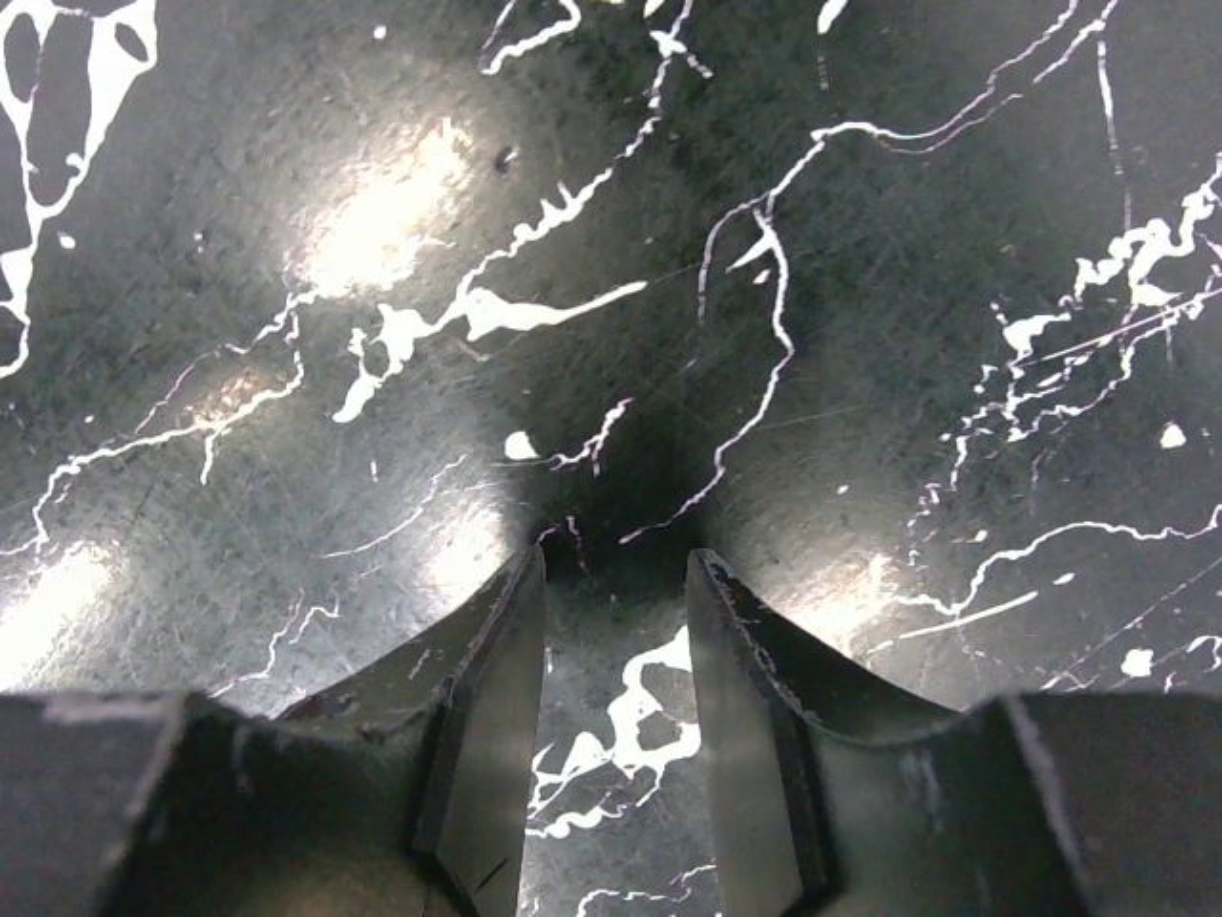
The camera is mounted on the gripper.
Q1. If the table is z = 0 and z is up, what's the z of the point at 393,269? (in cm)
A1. About 0.0 cm

